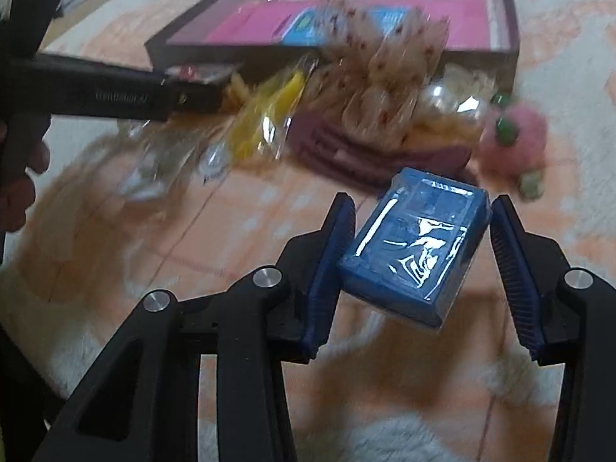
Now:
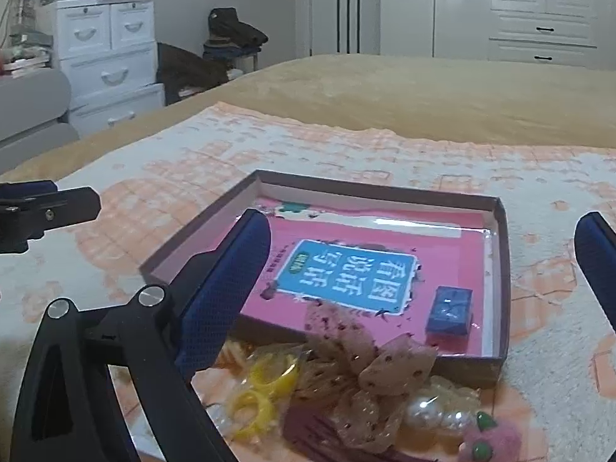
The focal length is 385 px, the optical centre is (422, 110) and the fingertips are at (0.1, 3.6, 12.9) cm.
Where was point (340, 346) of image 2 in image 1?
[348, 38]
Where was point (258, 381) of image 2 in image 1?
[261, 101]
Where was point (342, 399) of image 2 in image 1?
[350, 102]
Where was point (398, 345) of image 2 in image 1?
[408, 21]
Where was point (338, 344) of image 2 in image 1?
[346, 37]
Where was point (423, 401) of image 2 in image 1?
[437, 87]
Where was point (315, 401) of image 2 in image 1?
[322, 112]
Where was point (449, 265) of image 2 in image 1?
[453, 15]
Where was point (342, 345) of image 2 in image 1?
[350, 36]
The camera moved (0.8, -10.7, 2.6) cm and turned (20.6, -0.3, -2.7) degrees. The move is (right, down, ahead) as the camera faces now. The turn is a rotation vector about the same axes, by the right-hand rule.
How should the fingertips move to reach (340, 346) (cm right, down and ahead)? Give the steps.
In image 1: (348, 38)
Lens distortion: too large to triangulate
Estimated depth ≈ 19.9 cm
Right of the camera ≈ -5.0 cm
Down from the camera ≈ 14.4 cm
From the fingertips = (right, down, depth) − fingertips = (-5.0, 14.4, 19.9) − (0.1, 3.6, 12.9) = (-5.1, 10.8, 7.0) cm
Between the fingers? no
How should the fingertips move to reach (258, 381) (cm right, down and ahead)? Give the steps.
In image 1: (261, 101)
Lens distortion: too large to triangulate
Estimated depth ≈ 18.3 cm
Right of the camera ≈ -10.5 cm
Down from the camera ≈ 17.3 cm
From the fingertips = (right, down, depth) − fingertips = (-10.5, 17.3, 18.3) − (0.1, 3.6, 12.9) = (-10.6, 13.7, 5.4) cm
Between the fingers? no
